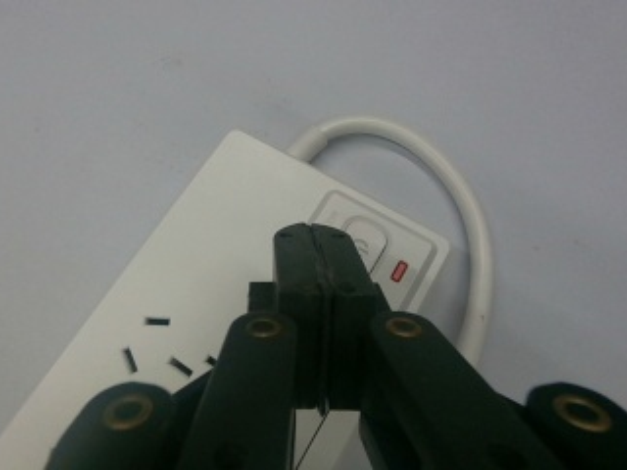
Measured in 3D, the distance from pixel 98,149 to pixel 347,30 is 12.4 cm.
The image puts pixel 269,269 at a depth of 13.2 cm.
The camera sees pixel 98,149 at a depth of 17.5 cm.
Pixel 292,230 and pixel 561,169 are 12.5 cm apart.
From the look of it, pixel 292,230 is 10.0 cm from the camera.
